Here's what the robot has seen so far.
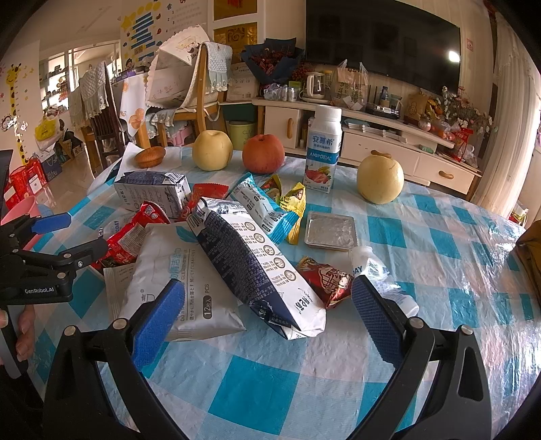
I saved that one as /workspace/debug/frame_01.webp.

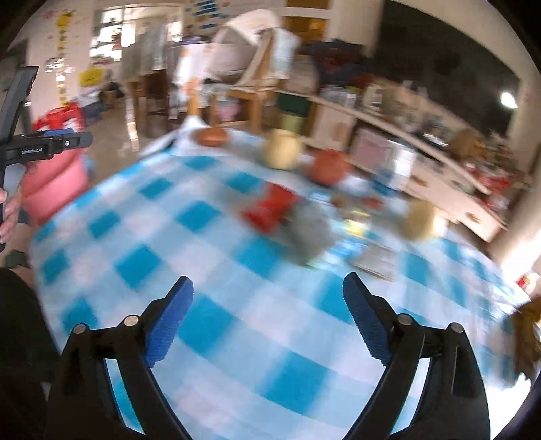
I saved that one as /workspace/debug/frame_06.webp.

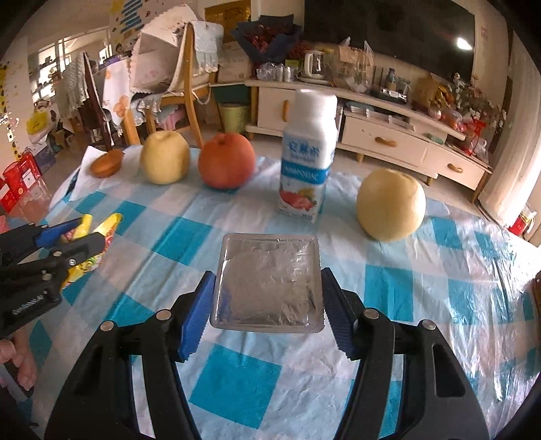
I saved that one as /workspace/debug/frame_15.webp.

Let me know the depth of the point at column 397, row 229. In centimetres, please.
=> 17.7
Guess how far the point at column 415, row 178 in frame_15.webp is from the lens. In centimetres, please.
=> 111.8
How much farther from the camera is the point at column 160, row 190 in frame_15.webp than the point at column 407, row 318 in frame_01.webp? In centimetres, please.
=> 20.8
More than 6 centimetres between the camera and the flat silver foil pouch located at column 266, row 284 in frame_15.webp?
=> Yes.
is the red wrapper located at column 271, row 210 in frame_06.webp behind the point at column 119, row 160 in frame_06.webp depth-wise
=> No.
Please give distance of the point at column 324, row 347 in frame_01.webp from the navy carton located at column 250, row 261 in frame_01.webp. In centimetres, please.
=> 9.8
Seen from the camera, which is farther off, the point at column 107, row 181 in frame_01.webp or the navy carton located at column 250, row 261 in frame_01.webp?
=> point at column 107, row 181 in frame_01.webp
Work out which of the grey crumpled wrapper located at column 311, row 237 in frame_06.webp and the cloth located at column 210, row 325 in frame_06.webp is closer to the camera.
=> cloth
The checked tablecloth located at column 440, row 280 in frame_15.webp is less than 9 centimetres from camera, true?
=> No.
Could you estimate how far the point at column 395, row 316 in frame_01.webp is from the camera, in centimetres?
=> 6.7
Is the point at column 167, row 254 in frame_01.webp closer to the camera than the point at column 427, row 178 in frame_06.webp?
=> Yes.
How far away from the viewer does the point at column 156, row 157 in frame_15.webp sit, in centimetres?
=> 24.1
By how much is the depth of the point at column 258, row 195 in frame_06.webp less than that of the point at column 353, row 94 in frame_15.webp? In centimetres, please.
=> 60.4
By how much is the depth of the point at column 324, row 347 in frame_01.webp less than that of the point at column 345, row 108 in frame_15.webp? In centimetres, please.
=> 88.6
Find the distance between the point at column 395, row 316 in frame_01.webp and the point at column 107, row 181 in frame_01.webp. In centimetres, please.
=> 52.9
